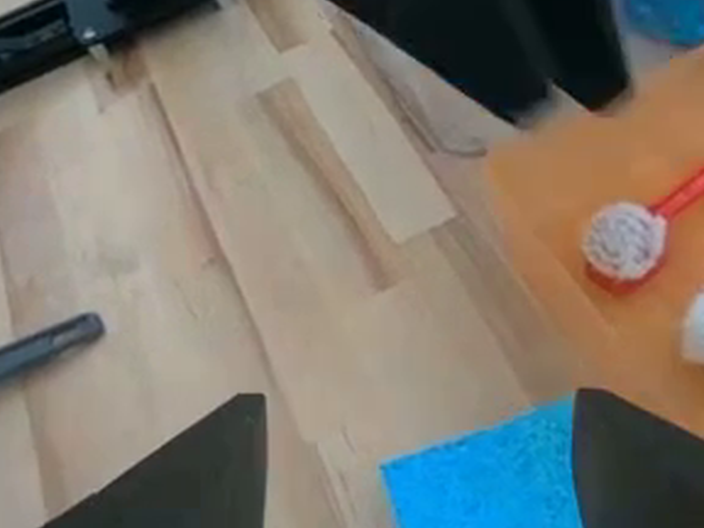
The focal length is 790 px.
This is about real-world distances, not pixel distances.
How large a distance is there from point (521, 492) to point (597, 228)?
0.139 meters

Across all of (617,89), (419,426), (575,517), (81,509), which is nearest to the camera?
(81,509)

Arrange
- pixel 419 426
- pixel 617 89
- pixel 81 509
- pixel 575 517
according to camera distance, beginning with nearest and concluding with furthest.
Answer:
pixel 81 509 → pixel 617 89 → pixel 575 517 → pixel 419 426

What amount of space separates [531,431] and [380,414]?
0.078m

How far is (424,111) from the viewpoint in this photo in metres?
0.525

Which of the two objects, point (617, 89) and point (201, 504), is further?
point (617, 89)

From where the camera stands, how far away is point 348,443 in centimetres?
39.7

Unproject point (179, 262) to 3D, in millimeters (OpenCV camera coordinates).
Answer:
(-107, 0, 492)

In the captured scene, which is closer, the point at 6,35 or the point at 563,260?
the point at 563,260

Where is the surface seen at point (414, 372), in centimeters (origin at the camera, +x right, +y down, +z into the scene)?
(3.2, 5.7, 41.3)

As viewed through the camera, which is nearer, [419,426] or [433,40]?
[433,40]

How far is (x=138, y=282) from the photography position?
0.489 meters

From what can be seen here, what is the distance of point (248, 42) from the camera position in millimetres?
607

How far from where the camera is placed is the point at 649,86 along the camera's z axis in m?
0.423

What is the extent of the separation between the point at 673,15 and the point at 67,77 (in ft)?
1.463

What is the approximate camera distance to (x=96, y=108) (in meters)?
0.600

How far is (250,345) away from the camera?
44.5 cm

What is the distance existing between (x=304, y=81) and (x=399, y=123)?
0.087 meters

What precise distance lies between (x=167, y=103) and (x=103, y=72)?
0.079 meters

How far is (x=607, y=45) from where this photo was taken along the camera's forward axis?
19.6cm

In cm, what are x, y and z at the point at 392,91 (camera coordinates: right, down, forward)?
(2.7, -11.6, 54.1)

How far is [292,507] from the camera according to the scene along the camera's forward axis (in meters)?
0.383

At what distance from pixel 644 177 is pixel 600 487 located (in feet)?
1.281
